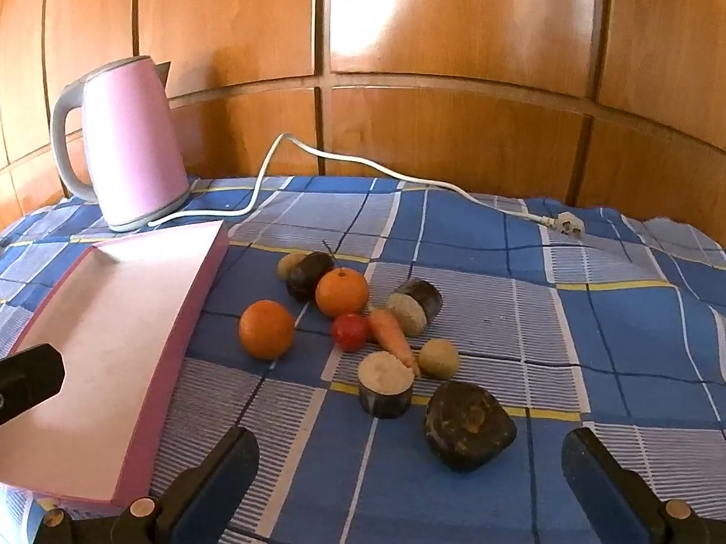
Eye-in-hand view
the red fruit at pixel (349, 330) width estimate - 26 mm
the pink tray at pixel (119, 316)–the red fruit at pixel (349, 330) distance - 217 mm
